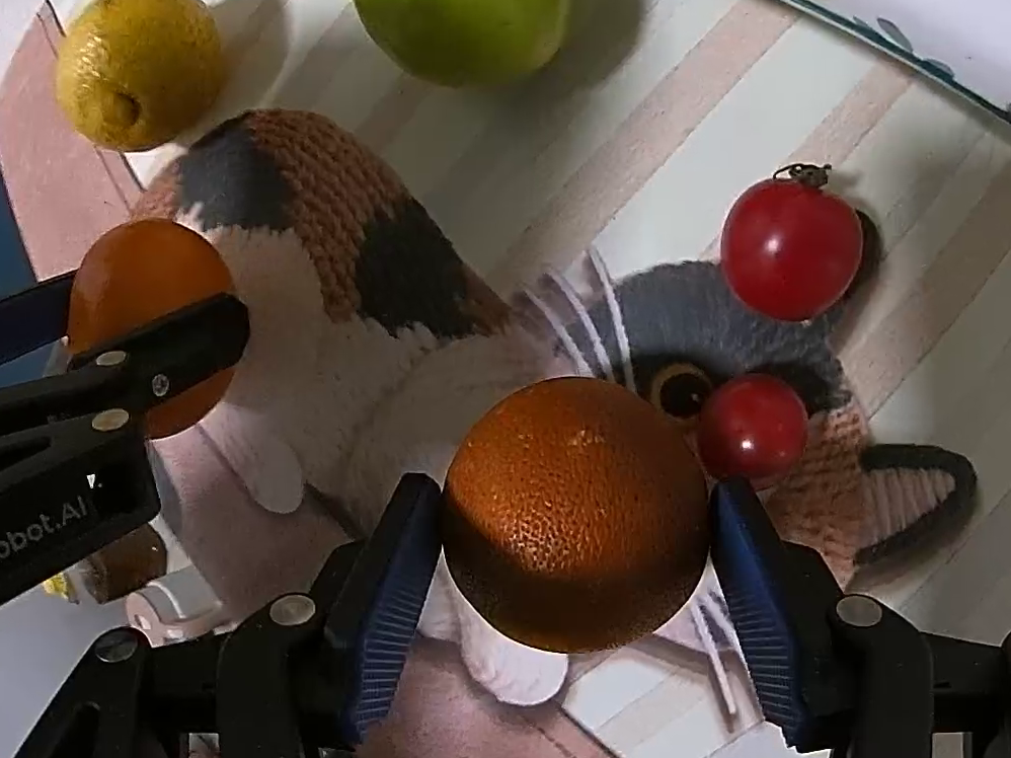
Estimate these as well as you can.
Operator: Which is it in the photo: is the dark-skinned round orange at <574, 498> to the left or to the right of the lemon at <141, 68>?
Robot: Right
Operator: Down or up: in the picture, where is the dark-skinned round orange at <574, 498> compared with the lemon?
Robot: Down
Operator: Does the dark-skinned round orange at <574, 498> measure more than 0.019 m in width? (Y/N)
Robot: Y
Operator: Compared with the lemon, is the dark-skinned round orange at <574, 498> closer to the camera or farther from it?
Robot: Closer
